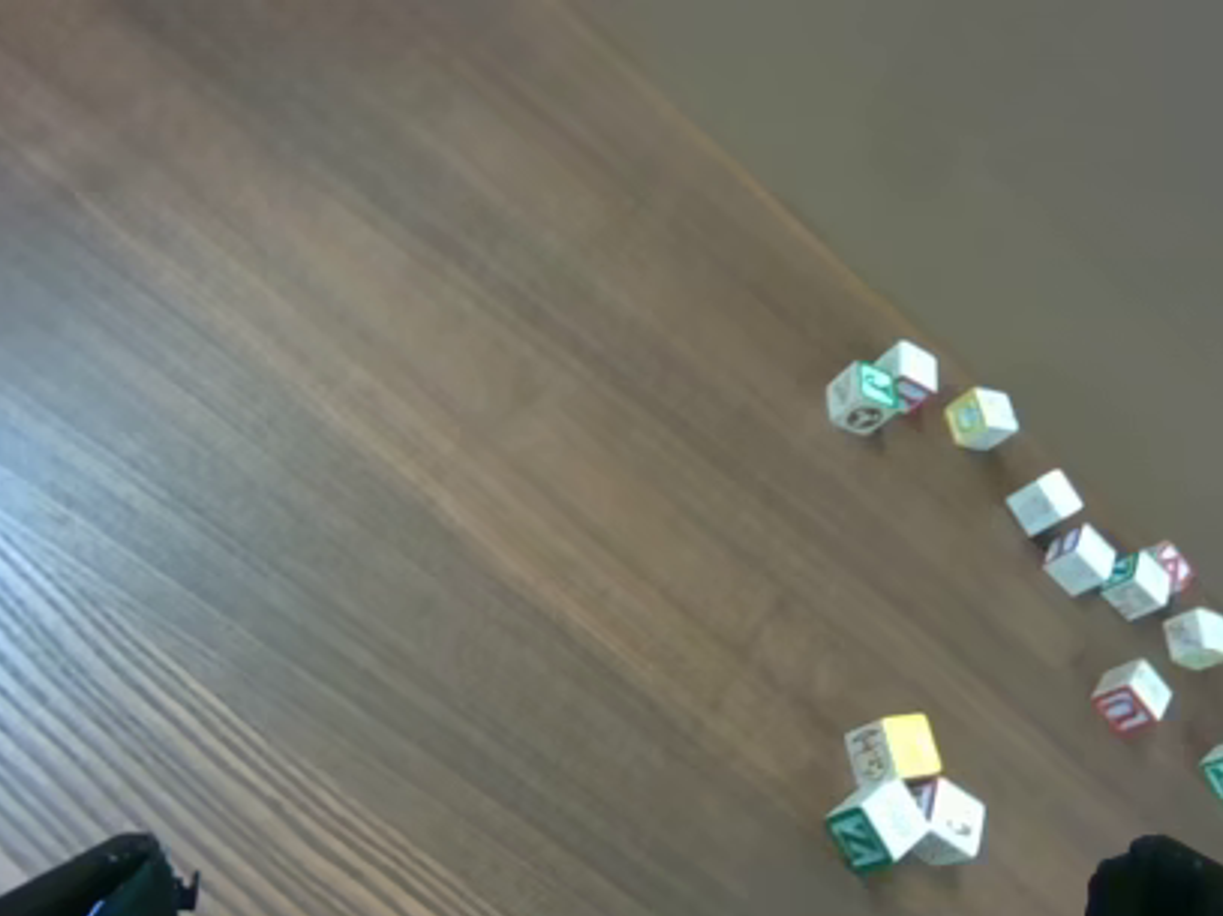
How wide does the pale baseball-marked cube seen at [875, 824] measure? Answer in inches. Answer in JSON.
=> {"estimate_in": 1.6}
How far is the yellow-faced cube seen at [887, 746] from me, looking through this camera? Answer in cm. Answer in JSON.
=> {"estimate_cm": 46.7}
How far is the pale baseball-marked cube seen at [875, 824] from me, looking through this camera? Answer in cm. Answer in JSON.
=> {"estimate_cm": 44.2}
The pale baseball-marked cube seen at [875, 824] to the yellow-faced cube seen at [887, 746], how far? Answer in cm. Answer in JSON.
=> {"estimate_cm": 4.1}
